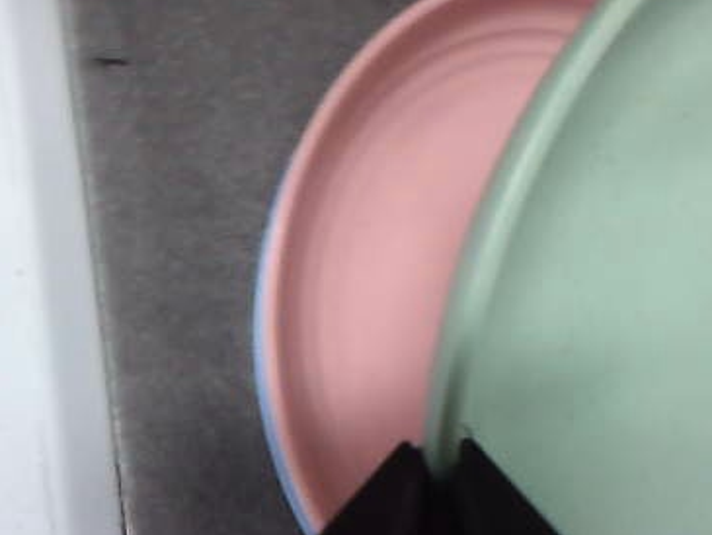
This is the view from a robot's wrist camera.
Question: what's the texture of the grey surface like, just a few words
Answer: mottled, speckled grey

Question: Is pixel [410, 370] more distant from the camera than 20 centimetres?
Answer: Yes

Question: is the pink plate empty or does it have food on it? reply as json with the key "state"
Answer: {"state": "empty"}

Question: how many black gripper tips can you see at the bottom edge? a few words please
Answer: two black tips

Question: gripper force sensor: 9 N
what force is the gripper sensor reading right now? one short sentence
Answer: the gripper force sensor reads 9 N.

